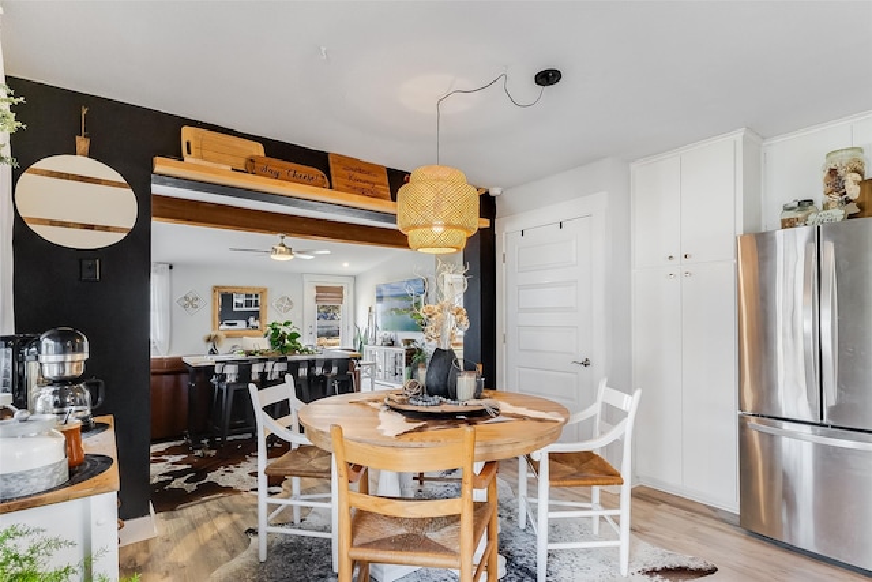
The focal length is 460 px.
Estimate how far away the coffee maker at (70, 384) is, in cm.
165.8
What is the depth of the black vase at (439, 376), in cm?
232.0
